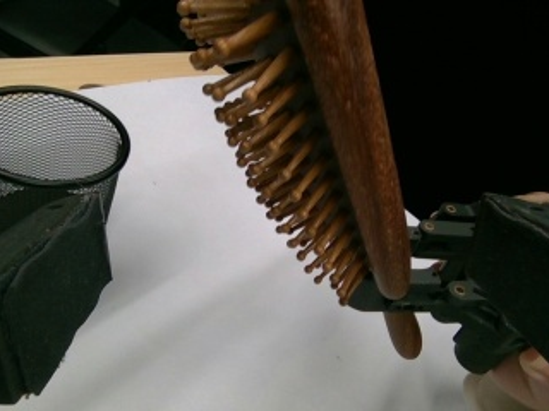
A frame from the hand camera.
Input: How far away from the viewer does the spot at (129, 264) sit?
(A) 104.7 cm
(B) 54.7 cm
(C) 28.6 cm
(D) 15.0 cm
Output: (C) 28.6 cm
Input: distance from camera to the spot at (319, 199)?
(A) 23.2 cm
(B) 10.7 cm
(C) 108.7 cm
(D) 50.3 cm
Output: (B) 10.7 cm
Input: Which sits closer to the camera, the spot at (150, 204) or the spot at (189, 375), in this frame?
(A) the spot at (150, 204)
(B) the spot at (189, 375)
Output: (B) the spot at (189, 375)
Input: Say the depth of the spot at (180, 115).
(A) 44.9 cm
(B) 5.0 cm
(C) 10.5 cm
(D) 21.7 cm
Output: (A) 44.9 cm
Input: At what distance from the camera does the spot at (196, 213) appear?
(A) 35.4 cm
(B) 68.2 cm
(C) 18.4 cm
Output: (A) 35.4 cm
